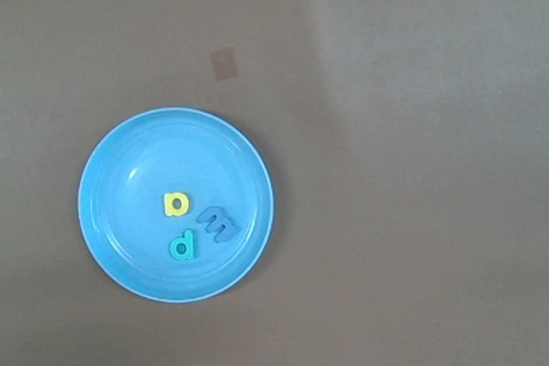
I'm about to grab the blue plate. How wide is it (inches)? 7.7 inches
